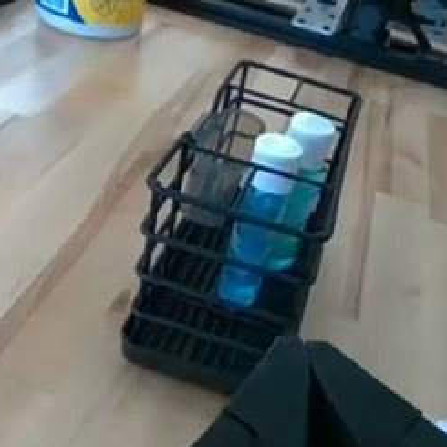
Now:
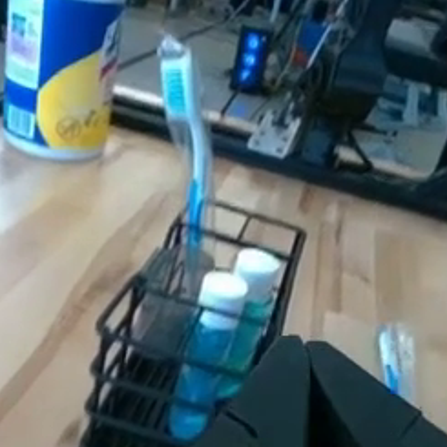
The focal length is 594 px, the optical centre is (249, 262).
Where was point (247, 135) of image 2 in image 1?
[291, 13]
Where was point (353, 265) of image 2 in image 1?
[404, 147]
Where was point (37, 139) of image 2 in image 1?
[72, 14]
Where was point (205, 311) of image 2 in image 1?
[258, 170]
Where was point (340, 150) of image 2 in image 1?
[391, 28]
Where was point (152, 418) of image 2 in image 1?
[204, 281]
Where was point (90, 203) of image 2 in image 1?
[129, 82]
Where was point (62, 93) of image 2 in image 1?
out of view
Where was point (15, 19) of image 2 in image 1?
out of view
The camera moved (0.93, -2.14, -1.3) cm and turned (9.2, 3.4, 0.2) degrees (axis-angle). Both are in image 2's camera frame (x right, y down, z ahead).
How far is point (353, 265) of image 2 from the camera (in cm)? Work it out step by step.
Same point in image 1: (404, 147)
Lens distortion: small
With the camera's turn undone = (404, 147) rotated by (-9.2, -3.4, -0.2) degrees = (364, 244)
Disparity in y = 244 - 265 = -21 px
Pixels from centre = 244 - 262 = -18 px
Depth = (focal length · move down - pixels from centre · move ahead) / disparity = (594 · (-2.14) - (-18) · (-1.3)) / (-21) = (-1271.16 - 23.4) / (-21) = -1294.56 / (-21) = 61.6 cm
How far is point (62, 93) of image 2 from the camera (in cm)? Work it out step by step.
Same point in image 1: out of view, so can't triangulate
Depth by eye ≈ 61.7 cm
